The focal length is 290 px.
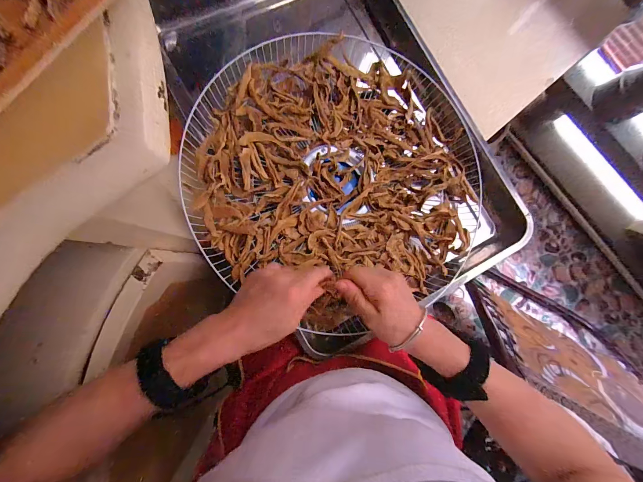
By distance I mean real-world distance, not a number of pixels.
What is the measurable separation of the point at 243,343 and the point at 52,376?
0.569 ft

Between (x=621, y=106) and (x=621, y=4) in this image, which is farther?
(x=621, y=106)

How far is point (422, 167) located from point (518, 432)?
367 mm

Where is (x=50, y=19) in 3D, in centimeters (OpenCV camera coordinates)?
(-14.1, -11.5, 15.1)

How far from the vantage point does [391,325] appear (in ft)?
0.956

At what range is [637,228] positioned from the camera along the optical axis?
3.028 ft

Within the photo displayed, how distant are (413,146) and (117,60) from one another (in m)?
0.433

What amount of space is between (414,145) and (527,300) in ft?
2.501

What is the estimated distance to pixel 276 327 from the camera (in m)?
0.283

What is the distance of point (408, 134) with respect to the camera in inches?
19.06

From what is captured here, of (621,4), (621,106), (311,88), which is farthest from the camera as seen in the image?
(621,106)

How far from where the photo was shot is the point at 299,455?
0.179m

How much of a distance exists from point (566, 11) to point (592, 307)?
85.9 centimetres

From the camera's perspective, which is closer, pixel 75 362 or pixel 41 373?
pixel 41 373

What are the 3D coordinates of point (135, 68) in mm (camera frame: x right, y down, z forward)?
(-106, -99, 166)

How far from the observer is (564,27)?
703 millimetres

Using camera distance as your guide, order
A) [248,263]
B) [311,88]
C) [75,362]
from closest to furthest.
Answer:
[75,362] → [248,263] → [311,88]

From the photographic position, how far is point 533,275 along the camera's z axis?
0.942m

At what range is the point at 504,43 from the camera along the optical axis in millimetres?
822

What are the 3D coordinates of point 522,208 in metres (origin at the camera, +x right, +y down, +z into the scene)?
(0.304, -0.049, 0.440)

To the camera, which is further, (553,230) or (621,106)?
(553,230)

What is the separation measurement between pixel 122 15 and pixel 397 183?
0.390 meters

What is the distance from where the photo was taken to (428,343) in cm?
30.8
